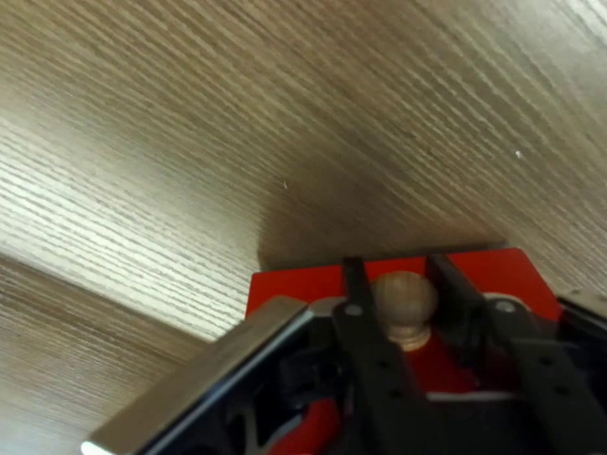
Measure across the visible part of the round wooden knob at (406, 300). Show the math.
Real span ≈ 2.6 cm
Opposite edges: (401, 272), (415, 349)
Span in pixels = √((415 - 401)² + (349 - 272)²) = 78 px
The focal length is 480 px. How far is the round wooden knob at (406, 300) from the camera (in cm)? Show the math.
Depth = focal length · real span / span in pixels = 480 · 2.6 / 78 = 16.0 cm
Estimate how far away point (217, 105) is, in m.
0.175
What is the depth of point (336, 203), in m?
0.199
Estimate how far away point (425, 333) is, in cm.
16.1
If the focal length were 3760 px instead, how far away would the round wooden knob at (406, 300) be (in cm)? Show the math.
Depth = focal length · real span / span in pixels = 3760 · 2.6 / 78 = 125.3 cm
